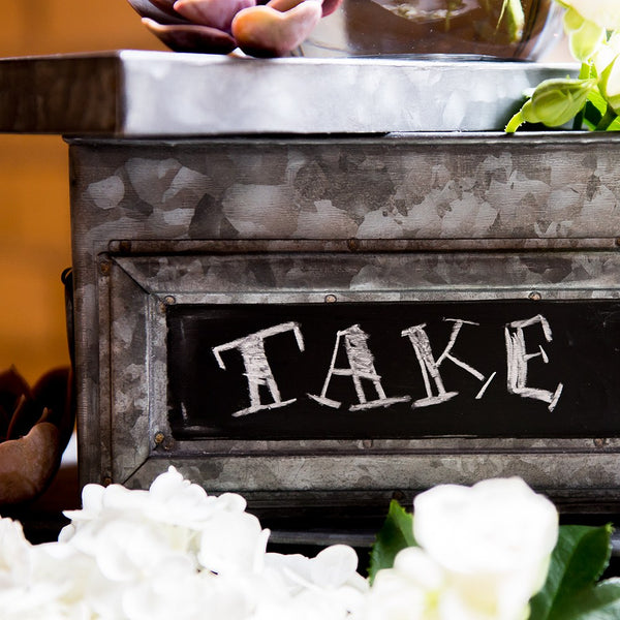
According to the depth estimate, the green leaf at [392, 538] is 19.8 in from the camera.
